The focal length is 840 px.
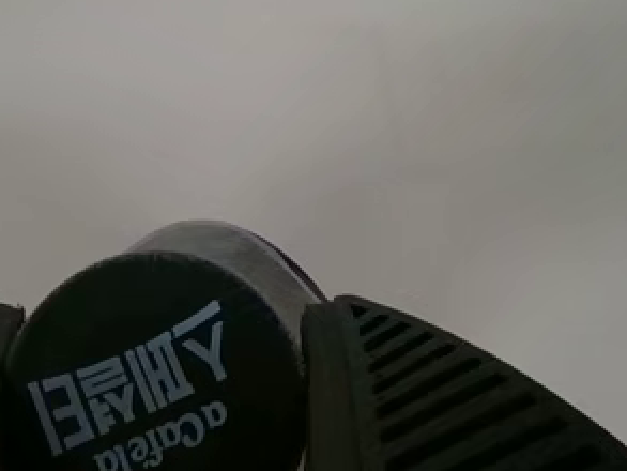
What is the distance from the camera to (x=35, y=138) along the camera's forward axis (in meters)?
0.28

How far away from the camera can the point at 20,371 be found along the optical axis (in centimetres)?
10.6

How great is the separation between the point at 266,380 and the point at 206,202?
17.7cm

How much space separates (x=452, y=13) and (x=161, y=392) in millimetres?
226

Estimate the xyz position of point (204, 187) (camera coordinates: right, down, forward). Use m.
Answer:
(-0.037, -0.016, 0.282)

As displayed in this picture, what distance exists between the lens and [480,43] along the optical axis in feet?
0.97

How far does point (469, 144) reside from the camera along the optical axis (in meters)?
0.29

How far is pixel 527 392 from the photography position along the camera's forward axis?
3.96 inches

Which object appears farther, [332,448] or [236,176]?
[236,176]

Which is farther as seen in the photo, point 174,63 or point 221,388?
point 174,63

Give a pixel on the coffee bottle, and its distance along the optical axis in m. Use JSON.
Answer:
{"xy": [159, 439], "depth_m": 0.105}

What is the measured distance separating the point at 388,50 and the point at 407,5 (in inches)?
0.73

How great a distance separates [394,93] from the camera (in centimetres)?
29.1

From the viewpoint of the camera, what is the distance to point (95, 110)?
11.32 inches

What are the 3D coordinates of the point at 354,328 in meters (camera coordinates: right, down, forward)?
(0.005, 0.013, 0.116)

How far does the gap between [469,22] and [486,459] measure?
232mm

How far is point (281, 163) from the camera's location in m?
0.28

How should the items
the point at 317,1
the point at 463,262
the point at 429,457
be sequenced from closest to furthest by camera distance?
the point at 429,457 → the point at 463,262 → the point at 317,1
